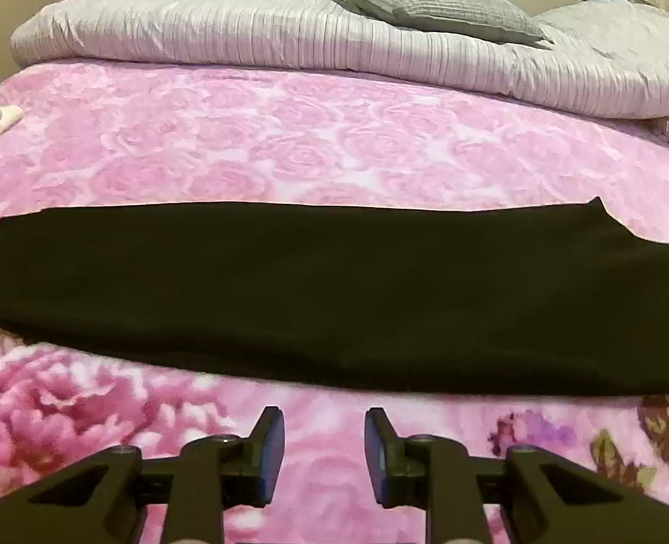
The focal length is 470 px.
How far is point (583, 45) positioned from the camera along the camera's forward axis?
0.957 metres

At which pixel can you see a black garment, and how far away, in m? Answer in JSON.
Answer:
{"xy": [373, 299], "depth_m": 0.334}

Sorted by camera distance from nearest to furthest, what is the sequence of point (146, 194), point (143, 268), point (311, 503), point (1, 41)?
point (311, 503), point (143, 268), point (146, 194), point (1, 41)

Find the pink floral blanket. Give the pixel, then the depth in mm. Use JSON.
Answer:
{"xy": [272, 149], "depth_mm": 566}

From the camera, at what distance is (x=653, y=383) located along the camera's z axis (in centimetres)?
28.9

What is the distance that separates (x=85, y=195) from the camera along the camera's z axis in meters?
0.447

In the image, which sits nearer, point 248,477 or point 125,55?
point 248,477

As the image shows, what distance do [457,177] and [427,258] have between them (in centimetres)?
22.5

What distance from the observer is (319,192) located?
49.1 cm

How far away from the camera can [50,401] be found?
24.4cm

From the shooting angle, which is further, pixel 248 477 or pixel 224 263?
pixel 224 263

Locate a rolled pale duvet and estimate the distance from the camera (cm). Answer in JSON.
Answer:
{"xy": [398, 53], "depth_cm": 80.3}

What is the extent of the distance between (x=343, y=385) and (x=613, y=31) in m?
1.237

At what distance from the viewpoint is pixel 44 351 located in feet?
0.891

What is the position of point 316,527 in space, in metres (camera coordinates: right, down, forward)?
(-0.009, 0.129, 0.214)

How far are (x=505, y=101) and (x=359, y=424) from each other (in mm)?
778

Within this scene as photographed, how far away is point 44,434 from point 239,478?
0.211m

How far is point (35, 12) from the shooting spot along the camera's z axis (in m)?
1.723

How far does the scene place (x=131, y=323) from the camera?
11.49 inches

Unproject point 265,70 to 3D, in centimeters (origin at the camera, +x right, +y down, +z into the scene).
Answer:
(-12.8, -38.3, 82.7)

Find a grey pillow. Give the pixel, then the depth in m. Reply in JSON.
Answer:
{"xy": [436, 4], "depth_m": 0.820}
